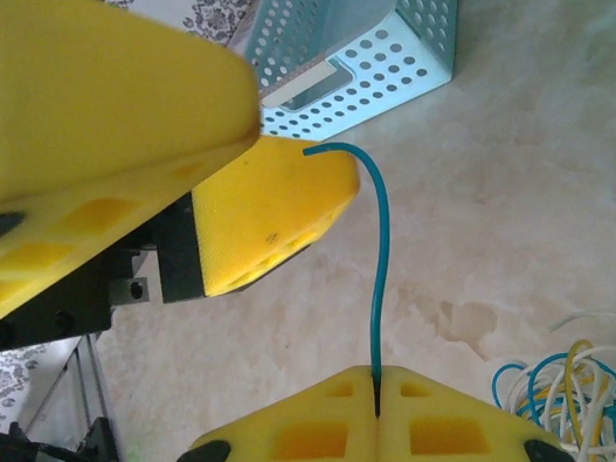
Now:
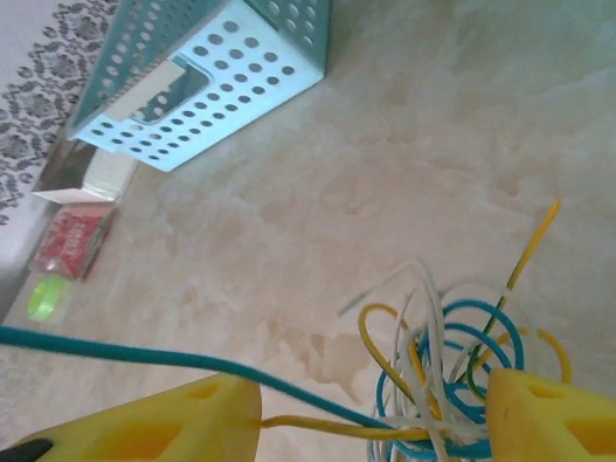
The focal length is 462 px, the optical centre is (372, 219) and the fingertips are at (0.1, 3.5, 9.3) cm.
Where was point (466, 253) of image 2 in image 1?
[589, 243]
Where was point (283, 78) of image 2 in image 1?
[415, 79]
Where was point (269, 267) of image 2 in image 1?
[399, 243]
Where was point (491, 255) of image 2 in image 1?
[612, 247]
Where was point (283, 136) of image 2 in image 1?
[410, 129]
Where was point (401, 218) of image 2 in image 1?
[527, 210]
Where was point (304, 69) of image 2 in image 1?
[435, 72]
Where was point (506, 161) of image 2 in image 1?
out of view
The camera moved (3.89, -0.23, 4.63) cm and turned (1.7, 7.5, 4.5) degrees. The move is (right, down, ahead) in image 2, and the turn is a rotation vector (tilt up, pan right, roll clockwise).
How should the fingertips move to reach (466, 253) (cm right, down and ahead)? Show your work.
In image 1: (589, 243)
Lens distortion: small
Corrected for the turn = (589, 243) rotated by (-1.7, -7.5, -4.5) degrees = (521, 241)
Disparity in x = 521 - 466 = 55 px
Pixels from centre = 521 - 372 = 149 px
Depth = (focal length * move right - pixels from centre * move ahead) / disparity = (462 * 3.89 - 149 * 4.63) / 55 = (1797.18 - 689.87) / 55 = 1107.31 / 55 = 20.1 cm
Right of the camera = (x - centre x) * depth / focal length = (466 - 372) * 20.1 / 462 = 4.1 cm
Down from the camera = (y - centre y) * depth / focal length = (253 - 219) * 20.1 / 462 = 1.5 cm
From the fingertips = (right, down, depth) - fingertips = (4.1, 1.5, 20.1) - (0.1, 3.5, 9.3) = (4.0, -2.0, 10.8) cm
Between the fingers? no
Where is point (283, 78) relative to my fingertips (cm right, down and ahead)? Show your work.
In image 1: (415, 79)
Lens distortion: small
Corrected for the turn = (415, 79) rotated by (-1.7, -7.5, -4.5) degrees = (344, 94)
Disparity in x = 344 - 283 = 61 px
Pixels from centre = 344 - 372 = -28 px
Depth = (focal length * move right - pixels from centre * move ahead) / disparity = (462 * 3.89 - (-28) * 4.63) / 61 = (1797.18 - (-129.64)) / 61 = 1926.82 / 61 = 31.6 cm
Right of the camera = (x - centre x) * depth / focal length = (283 - 372) * 31.6 / 462 = -6.1 cm
Down from the camera = (y - centre y) * depth / focal length = (78 - 219) * 31.6 / 462 = -9.6 cm
From the fingertips = (right, down, depth) - fingertips = (-6.1, -9.6, 31.6) - (0.1, 3.5, 9.3) = (-6.2, -13.1, 22.3) cm
Between the fingers? no
